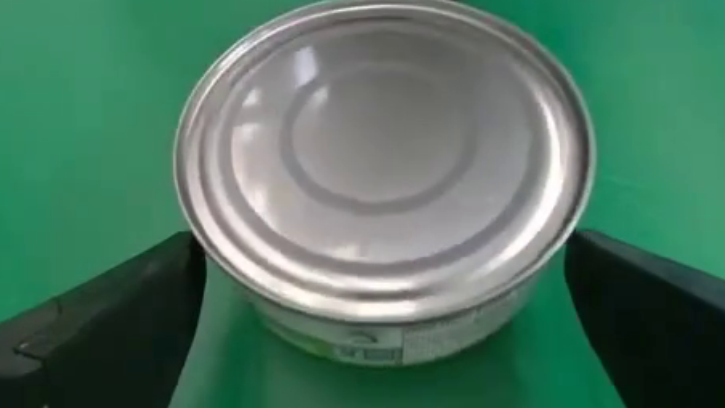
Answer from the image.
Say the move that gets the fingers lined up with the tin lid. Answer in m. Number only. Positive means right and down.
-0.002, -0.024
